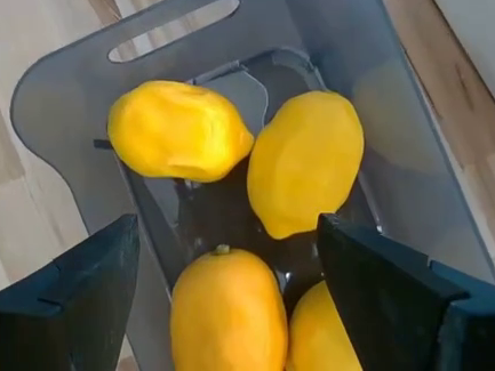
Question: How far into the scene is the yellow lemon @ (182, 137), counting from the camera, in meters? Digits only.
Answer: 0.161

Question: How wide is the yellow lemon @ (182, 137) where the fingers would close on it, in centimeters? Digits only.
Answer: 4.2

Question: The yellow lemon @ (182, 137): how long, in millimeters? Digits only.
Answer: 68

